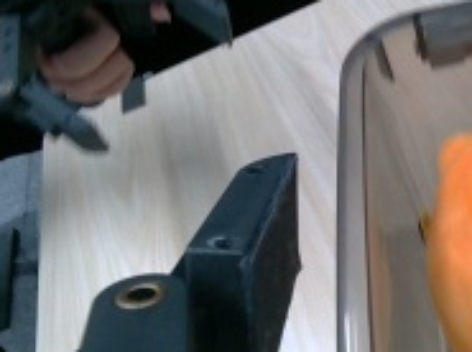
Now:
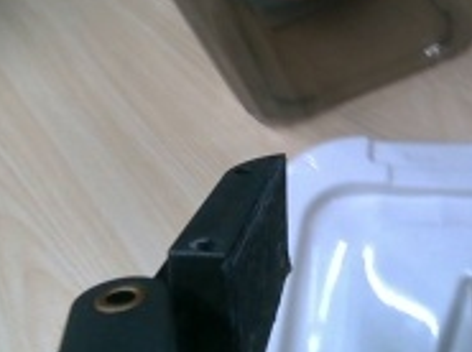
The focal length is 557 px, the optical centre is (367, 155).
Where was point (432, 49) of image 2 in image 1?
out of view
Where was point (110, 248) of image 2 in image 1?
out of view
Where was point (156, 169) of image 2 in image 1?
out of view
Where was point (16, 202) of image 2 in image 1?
out of view
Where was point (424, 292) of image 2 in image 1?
out of view
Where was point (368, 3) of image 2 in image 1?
out of view
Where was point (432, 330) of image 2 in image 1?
out of view
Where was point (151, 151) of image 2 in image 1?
out of view
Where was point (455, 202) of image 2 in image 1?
out of view
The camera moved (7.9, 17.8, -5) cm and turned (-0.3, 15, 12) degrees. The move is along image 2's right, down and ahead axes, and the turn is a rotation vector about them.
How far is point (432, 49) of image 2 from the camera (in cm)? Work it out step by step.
Same point in image 1: out of view, so can't triangulate
Depth by eye ~ 25.8 cm
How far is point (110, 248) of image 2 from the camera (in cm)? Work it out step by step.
Same point in image 1: out of view, so can't triangulate
Depth by eye ~ 23.5 cm
